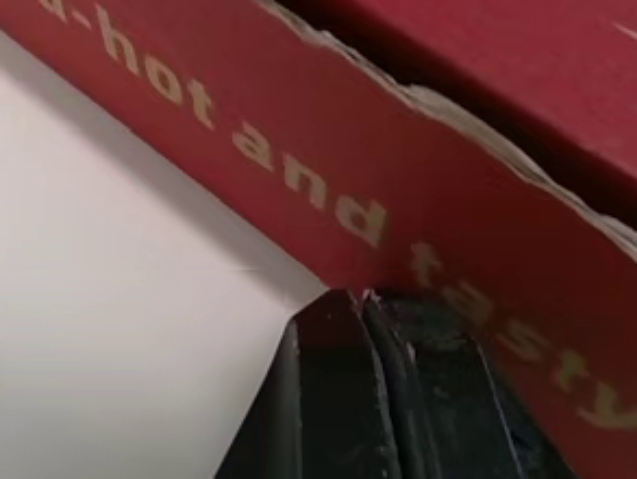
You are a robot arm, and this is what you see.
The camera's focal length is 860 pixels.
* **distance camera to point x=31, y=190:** 122 millimetres
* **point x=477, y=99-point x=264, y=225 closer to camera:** Point x=477, y=99
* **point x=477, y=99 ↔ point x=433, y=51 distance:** 6 millimetres
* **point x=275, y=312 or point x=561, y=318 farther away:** Point x=275, y=312
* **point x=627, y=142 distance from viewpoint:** 71 millimetres
